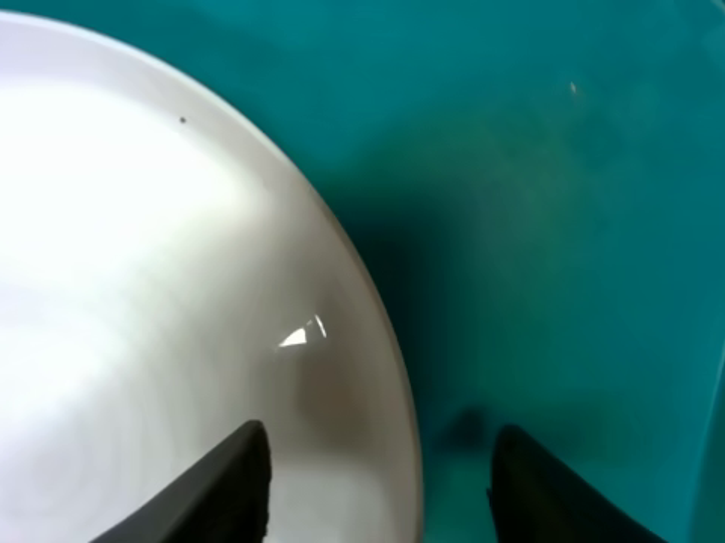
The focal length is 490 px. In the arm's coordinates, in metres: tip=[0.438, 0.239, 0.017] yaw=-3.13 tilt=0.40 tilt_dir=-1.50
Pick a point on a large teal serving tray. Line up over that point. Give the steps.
Large teal serving tray: at (583, 165)
Going straight down, the gripper lands at: (380, 425)
Error right in the picture ~ 0.047 m
Error up in the picture ~ 0.058 m
Picture right, in the arm's axes = (cos(yaw), sin(yaw)) = (cos(-3.13), sin(-3.13)) = (-1.000, -0.012)
Picture up, in the arm's axes = (-sin(yaw), cos(yaw)) = (0.012, -1.000)
Move = error right * picture right + error up * picture up = 0.047 * (-1.000, -0.012) + 0.058 * (0.012, -1.000) = (-0.046, -0.059) m
New position = tip + move = (0.438, 0.239) + (-0.046, -0.059) = (0.392, 0.180) m
Length of the move = sqrt((-0.046)**2 + (-0.059)**2) = 0.075 m
Lined up already (within 0.02 m)? 0.075 >= 0.02, so no
